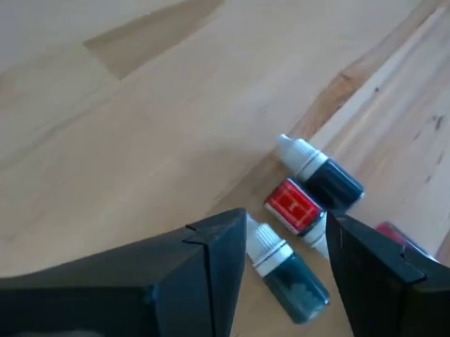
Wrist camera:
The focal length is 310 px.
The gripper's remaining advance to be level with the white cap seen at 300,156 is 0.041 m.
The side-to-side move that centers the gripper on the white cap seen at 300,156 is 0.008 m right.
